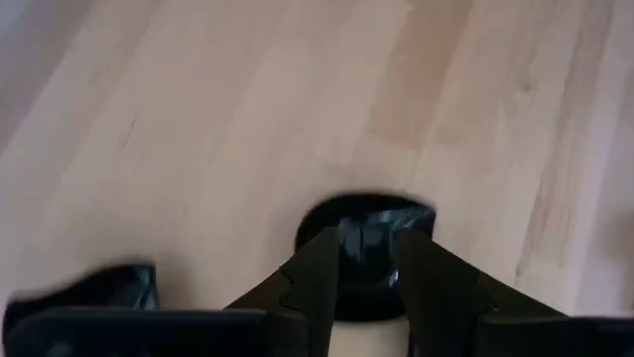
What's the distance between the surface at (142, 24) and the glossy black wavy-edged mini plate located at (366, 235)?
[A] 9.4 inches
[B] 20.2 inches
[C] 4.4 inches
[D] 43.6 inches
A
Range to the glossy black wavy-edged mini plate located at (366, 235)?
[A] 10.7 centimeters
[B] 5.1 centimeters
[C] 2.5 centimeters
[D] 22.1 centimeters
D
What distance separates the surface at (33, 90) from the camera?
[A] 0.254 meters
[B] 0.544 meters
A
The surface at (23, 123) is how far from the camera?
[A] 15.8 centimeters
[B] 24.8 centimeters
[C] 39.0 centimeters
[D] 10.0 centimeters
B
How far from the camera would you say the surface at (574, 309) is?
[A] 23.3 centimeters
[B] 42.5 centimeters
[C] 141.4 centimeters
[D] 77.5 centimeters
A
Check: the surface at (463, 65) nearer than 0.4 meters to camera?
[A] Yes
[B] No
A
